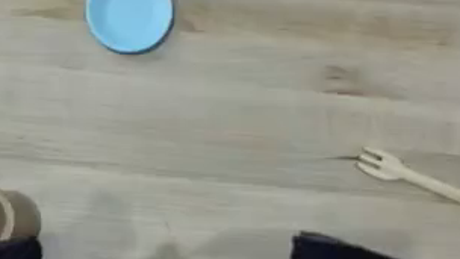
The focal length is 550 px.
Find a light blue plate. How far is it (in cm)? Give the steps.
Position in the image: (130, 0)
Edge pixels: (87, 10), (173, 10)
Size in the image = 173 - 87 = 86 px
True size ≈ 7.9 cm
Distance from the camera = focal length · true size / size in the image = 550 · 7.9 / 86 = 50.5 cm
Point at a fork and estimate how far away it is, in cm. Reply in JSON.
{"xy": [379, 164], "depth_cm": 50.0}
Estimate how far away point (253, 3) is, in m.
0.516
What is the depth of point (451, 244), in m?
0.498
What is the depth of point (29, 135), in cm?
50.8
